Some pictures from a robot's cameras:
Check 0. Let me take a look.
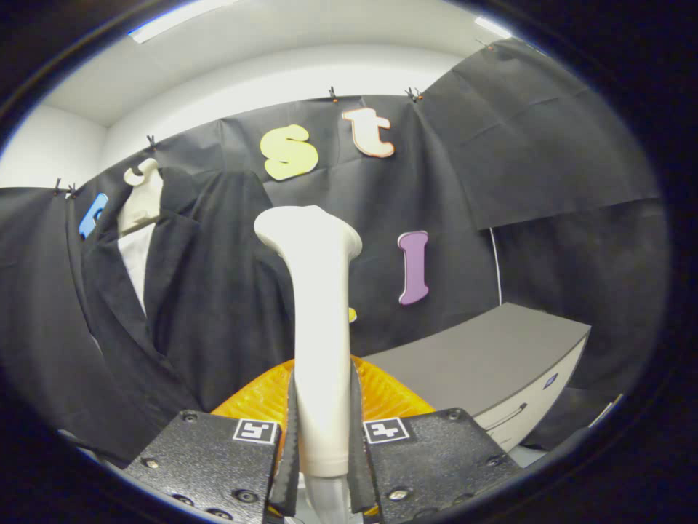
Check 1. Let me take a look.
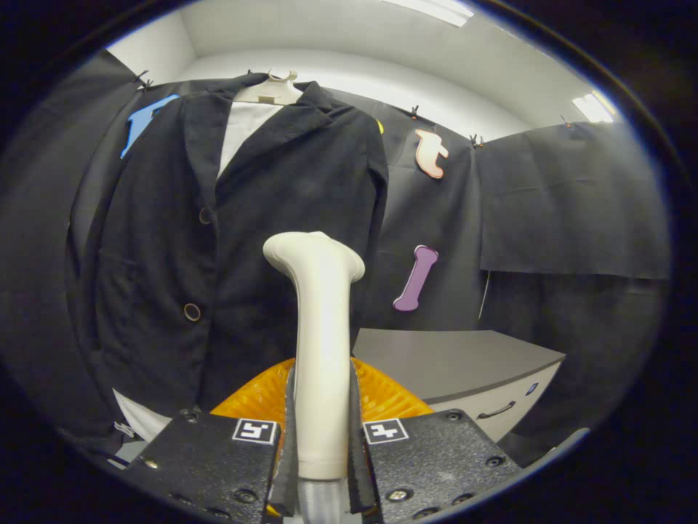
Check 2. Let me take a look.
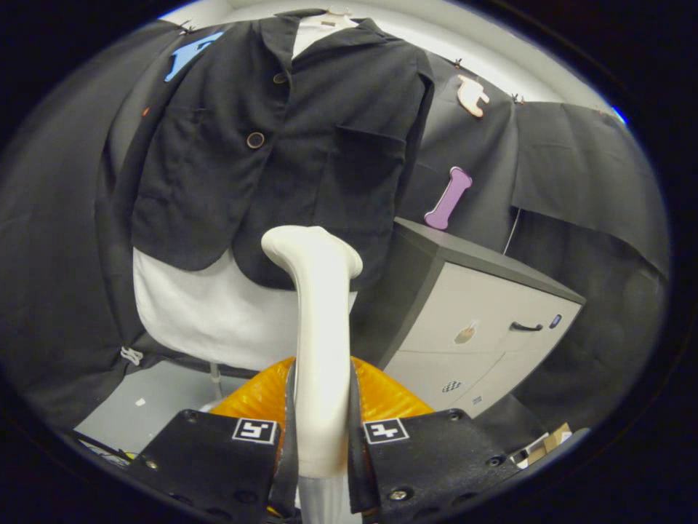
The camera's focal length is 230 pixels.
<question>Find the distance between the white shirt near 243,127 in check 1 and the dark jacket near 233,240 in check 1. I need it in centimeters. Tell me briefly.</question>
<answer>About 19.7 cm.</answer>
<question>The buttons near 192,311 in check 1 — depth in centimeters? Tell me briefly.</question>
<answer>It's roughly 19.3 cm from the lens.</answer>
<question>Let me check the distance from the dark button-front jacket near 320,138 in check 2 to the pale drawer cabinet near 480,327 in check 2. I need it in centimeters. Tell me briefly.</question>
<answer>It comes to 36.0 cm.</answer>
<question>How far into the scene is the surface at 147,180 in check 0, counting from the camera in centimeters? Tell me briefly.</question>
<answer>I'd estimate 26.1 cm.</answer>
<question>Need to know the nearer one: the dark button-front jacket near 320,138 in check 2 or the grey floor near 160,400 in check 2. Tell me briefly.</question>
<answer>It looks like the dark button-front jacket is nearer.</answer>
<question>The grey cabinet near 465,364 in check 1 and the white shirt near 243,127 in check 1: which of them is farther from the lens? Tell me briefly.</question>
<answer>The grey cabinet is further.</answer>
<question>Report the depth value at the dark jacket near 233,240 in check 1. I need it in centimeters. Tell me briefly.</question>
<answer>It's about 22.8 cm away.</answer>
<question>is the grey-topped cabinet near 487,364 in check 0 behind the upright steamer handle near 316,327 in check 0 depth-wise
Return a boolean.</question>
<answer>True</answer>
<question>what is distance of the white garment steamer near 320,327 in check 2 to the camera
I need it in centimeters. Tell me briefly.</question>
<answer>Close to 11.4 cm.</answer>
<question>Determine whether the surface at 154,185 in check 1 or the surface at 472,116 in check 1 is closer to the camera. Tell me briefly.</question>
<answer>That would be the surface at 154,185 in check 1.</answer>
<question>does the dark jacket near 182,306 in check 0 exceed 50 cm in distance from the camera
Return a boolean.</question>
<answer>False</answer>
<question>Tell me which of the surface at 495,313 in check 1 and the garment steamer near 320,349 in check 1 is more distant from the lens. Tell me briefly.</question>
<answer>Probably the surface at 495,313 in check 1.</answer>
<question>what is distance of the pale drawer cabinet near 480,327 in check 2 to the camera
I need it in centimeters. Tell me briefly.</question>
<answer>I'd estimate 29.3 cm.</answer>
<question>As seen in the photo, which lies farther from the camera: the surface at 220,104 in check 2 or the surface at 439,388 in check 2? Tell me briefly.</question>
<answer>It would be the surface at 439,388 in check 2.</answer>
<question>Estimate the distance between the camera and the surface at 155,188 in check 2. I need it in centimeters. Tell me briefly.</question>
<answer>18.9 cm, roughly.</answer>
